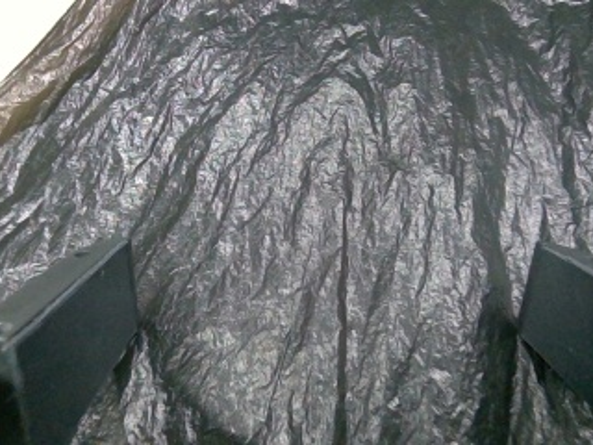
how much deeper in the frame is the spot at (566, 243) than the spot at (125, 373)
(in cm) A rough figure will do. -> 3
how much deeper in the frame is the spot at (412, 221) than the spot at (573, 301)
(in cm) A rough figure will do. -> 5
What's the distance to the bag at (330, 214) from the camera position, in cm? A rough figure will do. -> 13
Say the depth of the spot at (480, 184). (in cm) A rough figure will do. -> 13
